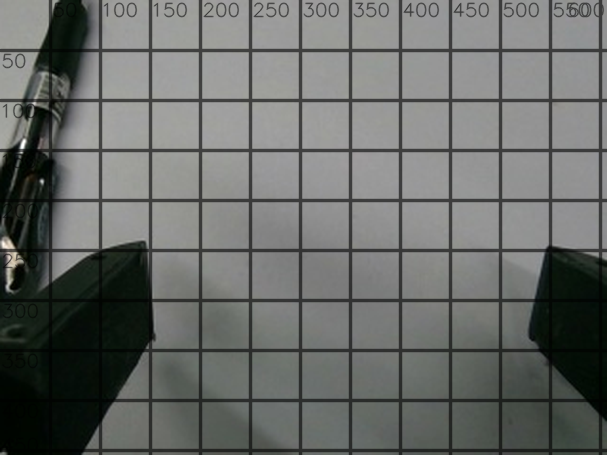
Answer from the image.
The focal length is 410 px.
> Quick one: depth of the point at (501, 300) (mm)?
109 mm
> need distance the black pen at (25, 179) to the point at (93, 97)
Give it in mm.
43 mm
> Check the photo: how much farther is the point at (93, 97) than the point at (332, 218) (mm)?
23 mm
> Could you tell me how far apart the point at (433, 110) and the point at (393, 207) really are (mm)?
42 mm
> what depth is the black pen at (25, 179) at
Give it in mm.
115 mm
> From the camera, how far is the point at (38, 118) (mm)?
126 mm
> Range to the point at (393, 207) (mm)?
122 mm
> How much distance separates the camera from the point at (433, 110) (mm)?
140 mm
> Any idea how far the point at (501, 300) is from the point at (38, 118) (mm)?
145 mm
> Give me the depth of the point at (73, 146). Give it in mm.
132 mm
